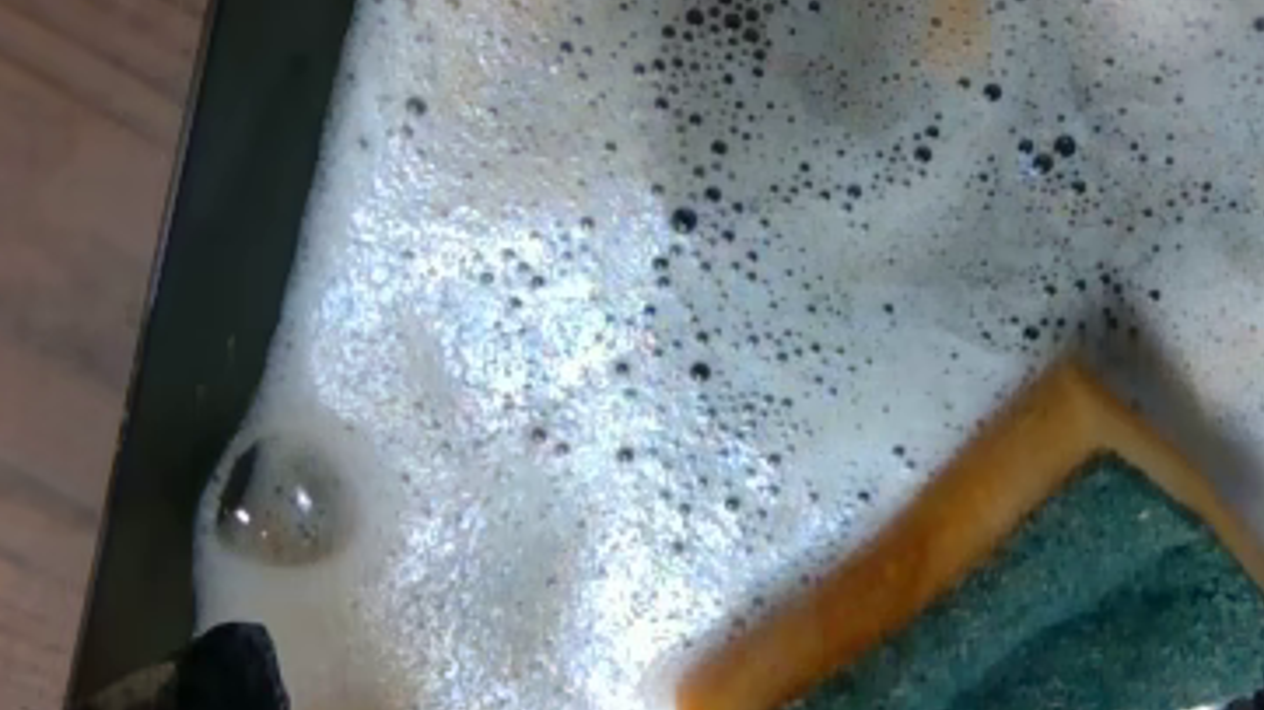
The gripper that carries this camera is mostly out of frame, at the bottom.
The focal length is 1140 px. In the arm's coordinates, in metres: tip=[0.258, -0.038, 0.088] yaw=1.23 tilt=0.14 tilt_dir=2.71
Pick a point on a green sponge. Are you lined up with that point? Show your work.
Green sponge: at (1104, 631)
Going straight down, the gripper lands at: (763, 317)
Gap right in the picture ≈ 0.052 m
Gap up in the picture ≈ -0.041 m
Picture right, in the arm's axes = (cos(yaw), sin(yaw)) = (cos(1.23), sin(1.23)) = (0.334, 0.942)
Picture up, in the arm's axes = (-sin(yaw), cos(yaw)) = (-0.942, 0.334)
Move = gap right × picture right + gap up × picture up = 0.052 × (0.334, 0.942) + (-0.041) × (-0.942, 0.334) = (0.056, 0.035) m
New position = tip + move = (0.258, -0.038) + (0.056, 0.035) = (0.314, -0.003) m
Length of the move = √(0.056² + 0.035²) = 0.066 m
Lined up (within 0.02 m)? 0.066 ≥ 0.02, so no
